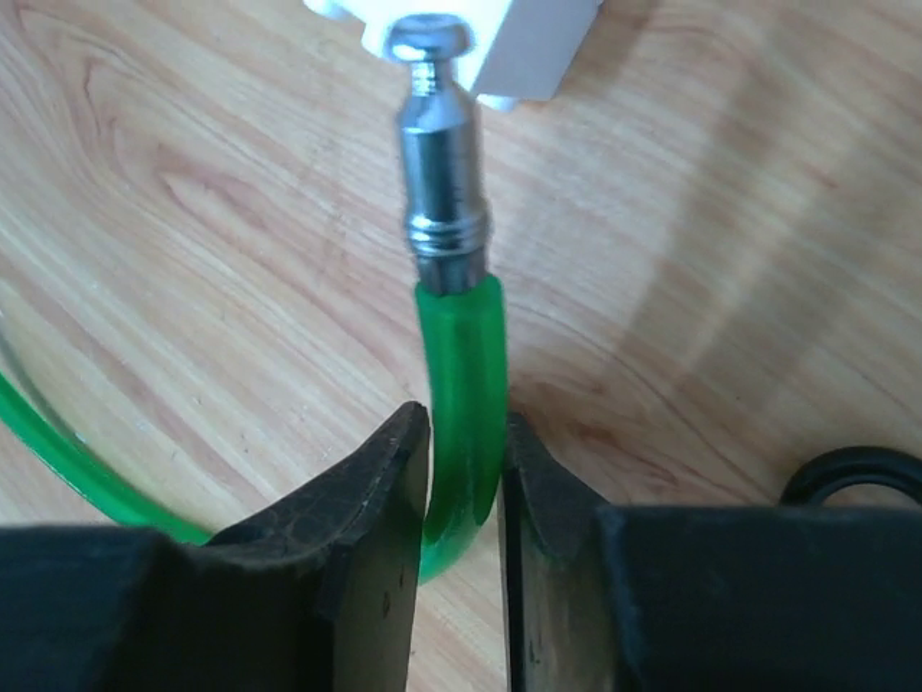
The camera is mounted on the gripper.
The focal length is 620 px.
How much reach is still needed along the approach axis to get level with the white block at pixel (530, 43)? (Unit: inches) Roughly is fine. 1
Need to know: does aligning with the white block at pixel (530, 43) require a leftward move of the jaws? nope
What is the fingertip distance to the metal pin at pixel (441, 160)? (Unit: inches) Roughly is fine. 3
